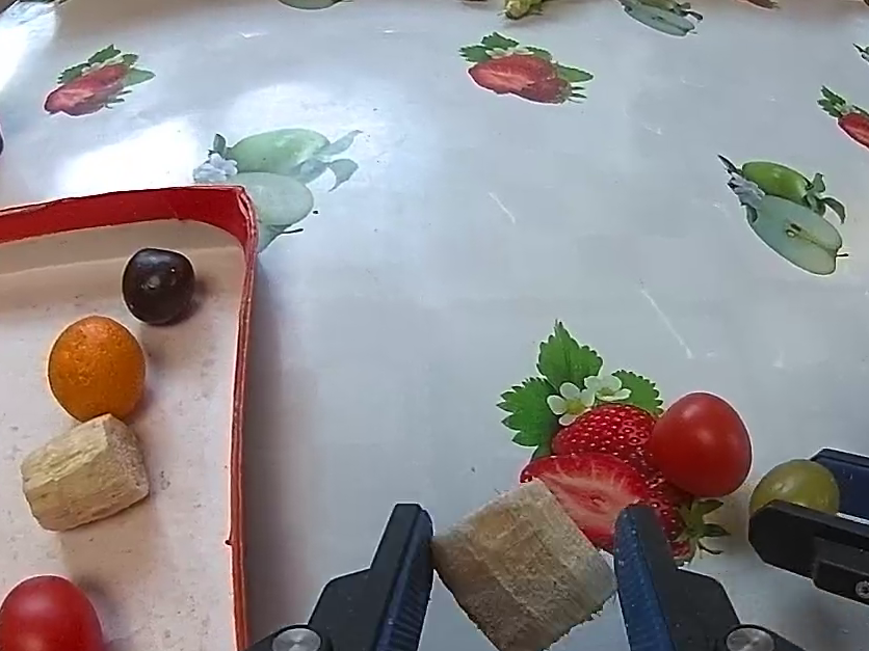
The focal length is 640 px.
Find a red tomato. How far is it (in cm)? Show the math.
Position in the image: (700, 442)
Edge pixels: (669, 481), (737, 413)
Size in the image = √((737 - 669)² + (481 - 413)²) = 96 px
True size ≈ 3.0 cm
Distance = focal length · true size / size in the image = 640 · 3.0 / 96 = 20.0 cm
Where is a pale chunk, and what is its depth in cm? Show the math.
Position in the image: (515, 564)
Edge pixels: (479, 509), (568, 632)
Size in the image = √((568 - 479)² + (632 - 509)²) = 152 px
True size ≈ 2.9 cm
Distance = focal length · true size / size in the image = 640 · 2.9 / 152 = 12.2 cm
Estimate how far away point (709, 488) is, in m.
0.191
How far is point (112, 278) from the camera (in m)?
0.217
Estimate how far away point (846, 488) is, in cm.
17.4
